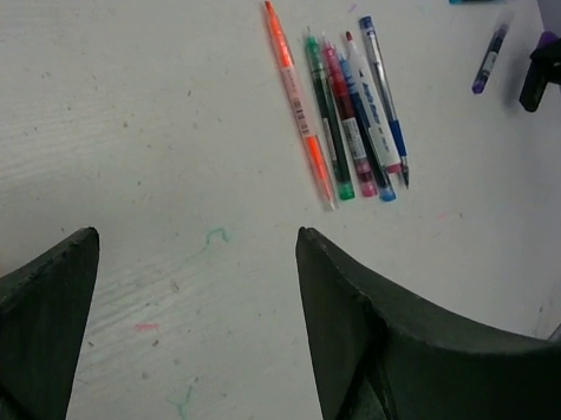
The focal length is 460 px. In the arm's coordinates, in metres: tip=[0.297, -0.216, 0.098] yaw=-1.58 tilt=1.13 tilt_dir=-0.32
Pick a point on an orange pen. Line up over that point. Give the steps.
Orange pen: at (318, 164)
Spot straight below the gripper: (108, 240)
Error right in the picture ≈ 0.139 m
Error up in the picture ≈ 0.050 m
Picture right, in the arm's axes = (cos(yaw), sin(yaw)) = (cos(-1.58), sin(-1.58)) = (-0.009, -1.000)
Picture up, in the arm's axes = (-sin(yaw), cos(yaw)) = (1.000, -0.009)
Move = error right · picture right + error up · picture up = 0.139 · (-0.009, -1.000) + 0.050 · (1.000, -0.009) = (0.049, -0.139) m
Goal = tip + move = (0.297, -0.216) + (0.049, -0.139) = (0.346, -0.355) m
Length of the move = √(0.049² + (-0.139)²) = 0.147 m
Lined up to begin with (within 0.02 m)? 0.147 ≥ 0.02, so no
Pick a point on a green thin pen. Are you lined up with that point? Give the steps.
Green thin pen: at (323, 91)
Spot straight below the gripper: (108, 240)
Error right in the picture ≈ 0.145 m
Error up in the picture ≈ 0.102 m
Picture right, in the arm's axes = (cos(yaw), sin(yaw)) = (cos(-1.58), sin(-1.58)) = (-0.009, -1.000)
Picture up, in the arm's axes = (-sin(yaw), cos(yaw)) = (1.000, -0.009)
Move = error right · picture right + error up · picture up = 0.145 · (-0.009, -1.000) + 0.102 · (1.000, -0.009) = (0.101, -0.146) m
Goal = tip + move = (0.297, -0.216) + (0.101, -0.146) = (0.398, -0.362) m
Length of the move = √(0.101² + (-0.146)²) = 0.178 m
Lined up (within 0.02 m)? 0.178 ≥ 0.02, so no
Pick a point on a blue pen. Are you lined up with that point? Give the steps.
Blue pen: at (367, 28)
Spot straight below the gripper: (108, 240)
Error right in the picture ≈ 0.200 m
Error up in the picture ≈ 0.166 m
Picture right, in the arm's axes = (cos(yaw), sin(yaw)) = (cos(-1.58), sin(-1.58)) = (-0.009, -1.000)
Picture up, in the arm's axes = (-sin(yaw), cos(yaw)) = (1.000, -0.009)
Move = error right · picture right + error up · picture up = 0.200 · (-0.009, -1.000) + 0.166 · (1.000, -0.009) = (0.164, -0.201) m
Goal = tip + move = (0.297, -0.216) + (0.164, -0.201) = (0.461, -0.417) m
Length of the move = √(0.164² + (-0.201)²) = 0.259 m
Lined up (within 0.02 m)? 0.259 ≥ 0.02, so no
